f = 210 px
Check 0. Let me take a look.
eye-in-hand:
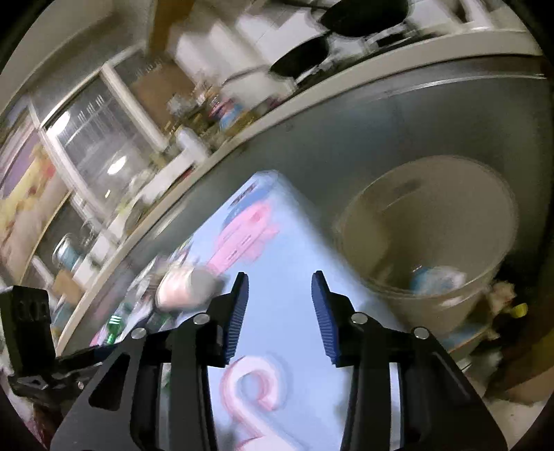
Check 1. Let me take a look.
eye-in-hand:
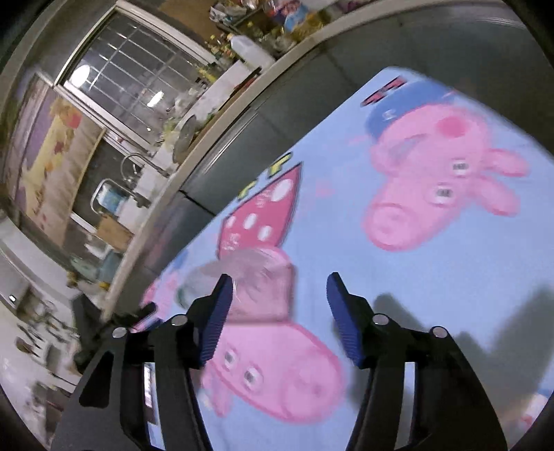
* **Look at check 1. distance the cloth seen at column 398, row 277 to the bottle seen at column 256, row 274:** 17.0 centimetres.
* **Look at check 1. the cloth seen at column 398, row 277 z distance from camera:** 13.6 centimetres.
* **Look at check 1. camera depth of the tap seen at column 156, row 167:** 98.9 centimetres.
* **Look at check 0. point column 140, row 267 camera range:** 79.7 centimetres.
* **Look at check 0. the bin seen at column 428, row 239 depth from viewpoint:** 25.2 centimetres.
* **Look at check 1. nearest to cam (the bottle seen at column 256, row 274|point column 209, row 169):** The bottle seen at column 256, row 274.
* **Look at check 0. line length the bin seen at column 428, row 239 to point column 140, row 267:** 100.4 centimetres.
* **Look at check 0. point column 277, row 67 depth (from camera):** 62.7 centimetres.
